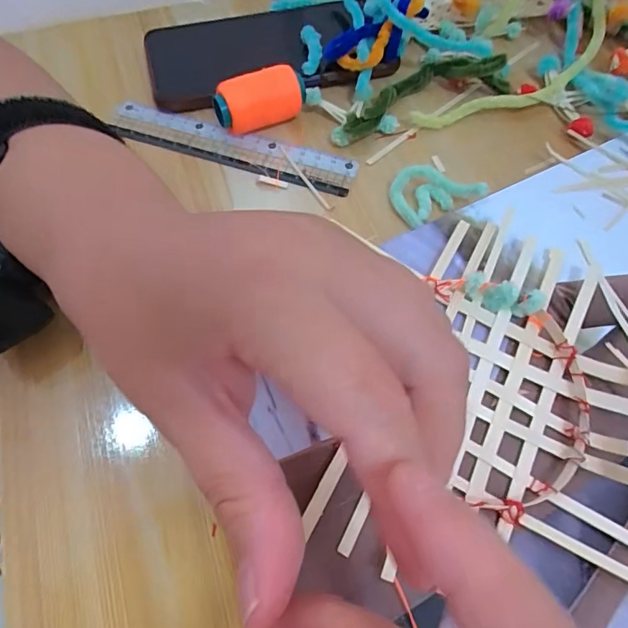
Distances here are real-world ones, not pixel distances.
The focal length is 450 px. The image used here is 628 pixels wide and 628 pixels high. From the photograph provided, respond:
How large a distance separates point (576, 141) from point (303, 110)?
0.576 feet

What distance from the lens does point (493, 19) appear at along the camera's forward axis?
1.030ft

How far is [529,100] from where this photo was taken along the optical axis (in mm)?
289

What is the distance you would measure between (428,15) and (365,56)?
0.100 meters

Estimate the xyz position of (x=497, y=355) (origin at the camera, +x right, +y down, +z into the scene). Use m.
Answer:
(0.086, 0.019, 0.211)

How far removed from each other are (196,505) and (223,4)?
37.2 cm

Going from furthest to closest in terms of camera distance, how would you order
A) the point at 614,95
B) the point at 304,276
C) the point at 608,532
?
1. the point at 614,95
2. the point at 608,532
3. the point at 304,276

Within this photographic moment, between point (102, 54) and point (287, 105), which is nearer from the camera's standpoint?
point (287, 105)

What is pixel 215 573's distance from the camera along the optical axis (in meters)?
0.177

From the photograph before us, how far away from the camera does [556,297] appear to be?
0.747ft

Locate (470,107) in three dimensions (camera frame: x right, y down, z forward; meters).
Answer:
(0.100, -0.132, 0.289)

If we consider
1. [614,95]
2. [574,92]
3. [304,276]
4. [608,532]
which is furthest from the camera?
[574,92]

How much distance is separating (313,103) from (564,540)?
0.890 feet

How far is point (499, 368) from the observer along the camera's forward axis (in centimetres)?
20.8

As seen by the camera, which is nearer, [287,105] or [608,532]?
[608,532]

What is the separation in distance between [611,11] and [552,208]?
0.184 meters

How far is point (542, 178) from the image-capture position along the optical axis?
26.2 cm

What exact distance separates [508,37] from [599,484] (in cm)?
31.1

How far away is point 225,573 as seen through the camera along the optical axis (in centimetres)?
17.7

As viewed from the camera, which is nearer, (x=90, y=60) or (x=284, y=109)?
(x=284, y=109)

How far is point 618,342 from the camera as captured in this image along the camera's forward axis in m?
0.216

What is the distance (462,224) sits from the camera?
0.773 feet

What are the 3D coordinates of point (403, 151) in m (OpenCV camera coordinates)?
(0.056, -0.102, 0.283)
